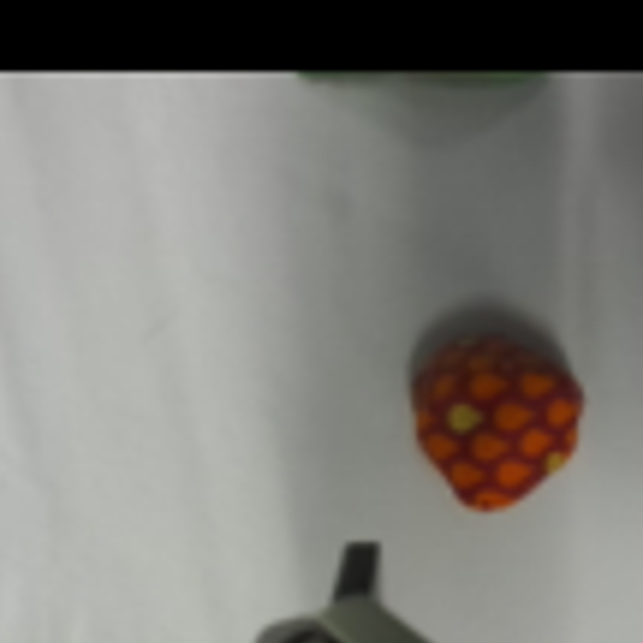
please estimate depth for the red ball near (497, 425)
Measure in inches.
10.6 inches

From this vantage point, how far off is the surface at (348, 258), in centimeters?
31.1 centimeters

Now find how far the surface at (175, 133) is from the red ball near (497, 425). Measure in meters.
0.170 meters

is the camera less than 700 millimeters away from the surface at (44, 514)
yes

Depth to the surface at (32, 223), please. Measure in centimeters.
32.6 centimeters

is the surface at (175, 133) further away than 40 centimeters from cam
no

